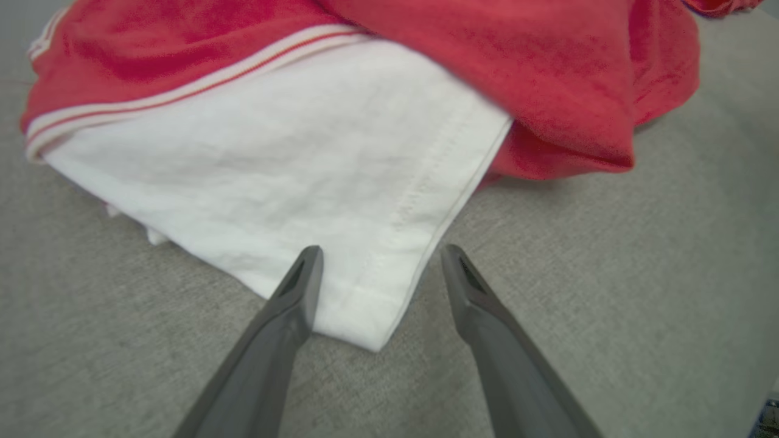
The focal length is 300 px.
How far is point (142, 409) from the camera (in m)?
0.087
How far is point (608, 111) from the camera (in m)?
0.103
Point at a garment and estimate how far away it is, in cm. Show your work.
Pixel: (304, 152)
Endpoints: (208, 263), (334, 48)
Span in pixels = √((334 − 208)² + (263 − 48)²) = 249 px
True span ≈ 9.3 cm
Depth = focal length × true span / span in pixels = 300 × 9.3 / 249 = 11.2 cm
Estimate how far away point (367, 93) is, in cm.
10.6
